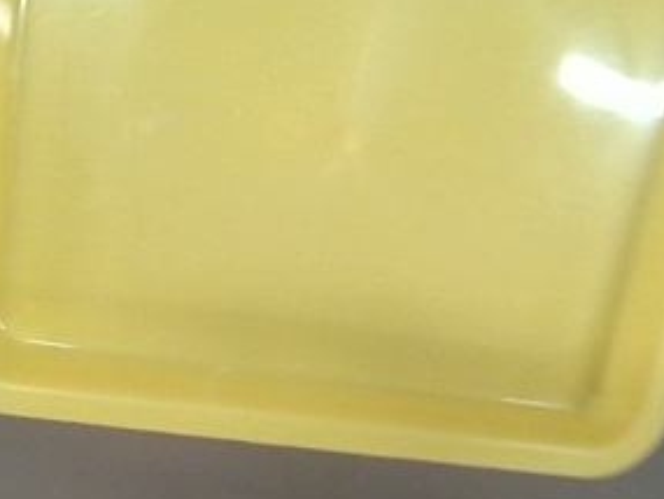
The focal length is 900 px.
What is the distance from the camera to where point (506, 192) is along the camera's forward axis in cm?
41.6

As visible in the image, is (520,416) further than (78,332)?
Yes

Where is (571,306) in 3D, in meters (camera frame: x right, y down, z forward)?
(0.113, 0.028, 0.431)

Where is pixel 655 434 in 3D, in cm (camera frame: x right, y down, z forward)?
(15.2, 8.8, 42.1)

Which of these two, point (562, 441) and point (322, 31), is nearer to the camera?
point (322, 31)

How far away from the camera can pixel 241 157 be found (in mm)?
392

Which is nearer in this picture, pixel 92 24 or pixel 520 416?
pixel 92 24

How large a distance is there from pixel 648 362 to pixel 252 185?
20.0cm

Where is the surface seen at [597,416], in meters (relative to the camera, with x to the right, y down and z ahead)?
(0.129, 0.081, 0.434)

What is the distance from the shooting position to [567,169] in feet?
1.38

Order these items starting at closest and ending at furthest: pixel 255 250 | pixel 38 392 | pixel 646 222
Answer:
pixel 38 392
pixel 255 250
pixel 646 222

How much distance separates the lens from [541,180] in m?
0.42

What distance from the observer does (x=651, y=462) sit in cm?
44.8

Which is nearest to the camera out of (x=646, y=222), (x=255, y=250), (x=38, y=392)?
(x=38, y=392)

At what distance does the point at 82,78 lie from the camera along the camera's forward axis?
377mm

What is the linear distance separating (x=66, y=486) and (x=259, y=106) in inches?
7.52

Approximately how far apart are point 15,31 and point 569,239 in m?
0.26

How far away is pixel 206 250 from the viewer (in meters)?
0.40

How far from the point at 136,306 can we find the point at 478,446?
168mm

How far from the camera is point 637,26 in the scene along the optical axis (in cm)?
41.5

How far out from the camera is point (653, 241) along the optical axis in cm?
42.6

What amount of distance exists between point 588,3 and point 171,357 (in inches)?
9.41

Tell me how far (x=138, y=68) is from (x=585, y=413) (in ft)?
0.86
